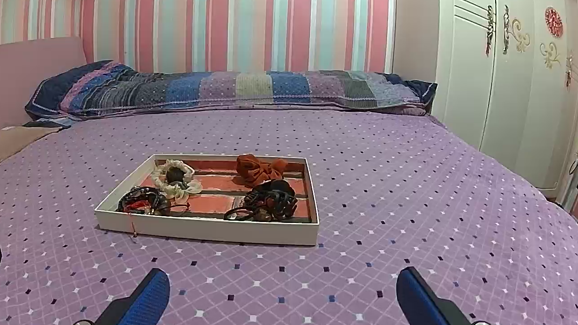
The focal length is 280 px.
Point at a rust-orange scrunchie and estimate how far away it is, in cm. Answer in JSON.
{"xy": [254, 172], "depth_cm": 49.7}
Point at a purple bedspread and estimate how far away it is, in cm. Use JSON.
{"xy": [403, 194], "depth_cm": 49.7}
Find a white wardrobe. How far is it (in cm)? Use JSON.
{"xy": [488, 62], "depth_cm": 106.4}
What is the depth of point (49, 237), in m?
0.33
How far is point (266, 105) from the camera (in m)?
1.16
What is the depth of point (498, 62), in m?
1.05
